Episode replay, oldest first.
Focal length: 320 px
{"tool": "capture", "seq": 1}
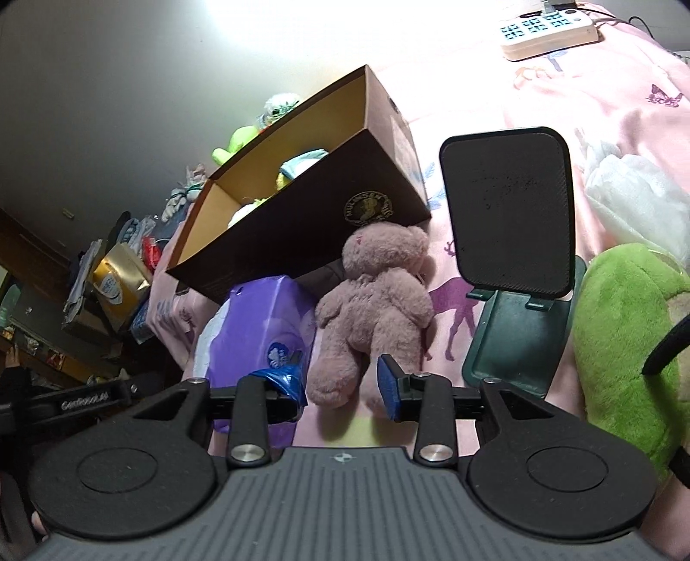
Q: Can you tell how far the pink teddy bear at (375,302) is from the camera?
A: 0.234 metres
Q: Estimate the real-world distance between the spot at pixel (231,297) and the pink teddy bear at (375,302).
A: 0.151 metres
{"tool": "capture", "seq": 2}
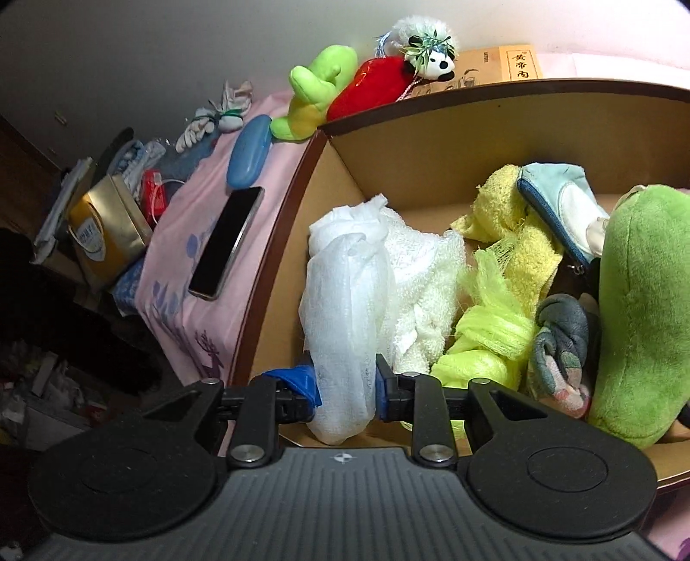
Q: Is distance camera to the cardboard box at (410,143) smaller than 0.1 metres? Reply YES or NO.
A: NO
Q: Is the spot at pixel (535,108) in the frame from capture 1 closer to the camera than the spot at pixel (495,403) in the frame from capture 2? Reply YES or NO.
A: NO
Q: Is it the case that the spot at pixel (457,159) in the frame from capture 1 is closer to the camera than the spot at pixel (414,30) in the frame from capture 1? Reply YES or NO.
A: YES
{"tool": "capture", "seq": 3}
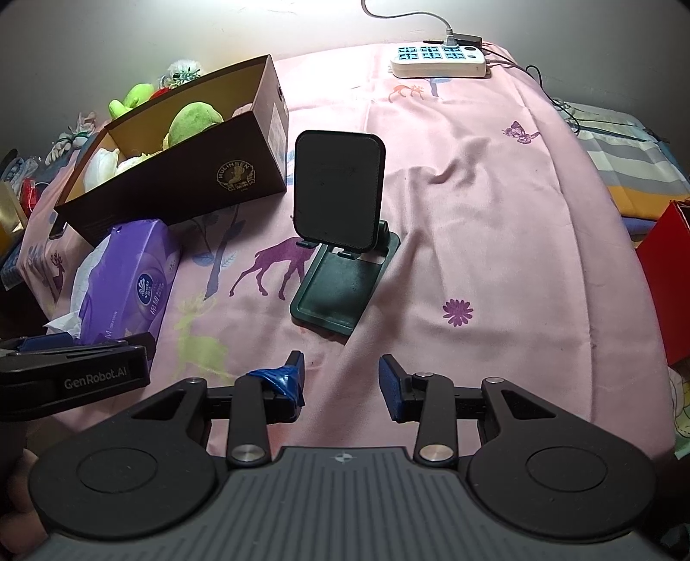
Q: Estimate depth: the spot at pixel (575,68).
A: 0.517 metres
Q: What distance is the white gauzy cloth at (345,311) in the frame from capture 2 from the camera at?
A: 0.124 metres
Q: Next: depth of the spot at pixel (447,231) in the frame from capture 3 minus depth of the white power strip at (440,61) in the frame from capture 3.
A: -0.137 metres
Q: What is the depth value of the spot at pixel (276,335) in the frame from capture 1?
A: 0.270 metres
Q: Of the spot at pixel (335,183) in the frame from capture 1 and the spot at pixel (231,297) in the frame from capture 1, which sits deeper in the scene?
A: The spot at pixel (231,297) in the frame from capture 1
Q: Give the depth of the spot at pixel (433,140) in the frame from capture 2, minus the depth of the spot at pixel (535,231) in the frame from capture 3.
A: -0.055 metres
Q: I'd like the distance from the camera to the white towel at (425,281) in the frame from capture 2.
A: 0.188 metres
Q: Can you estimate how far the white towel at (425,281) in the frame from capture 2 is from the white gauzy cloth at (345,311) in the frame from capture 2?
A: 0.081 metres
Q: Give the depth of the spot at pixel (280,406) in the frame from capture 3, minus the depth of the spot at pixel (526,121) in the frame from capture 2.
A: -0.087 metres
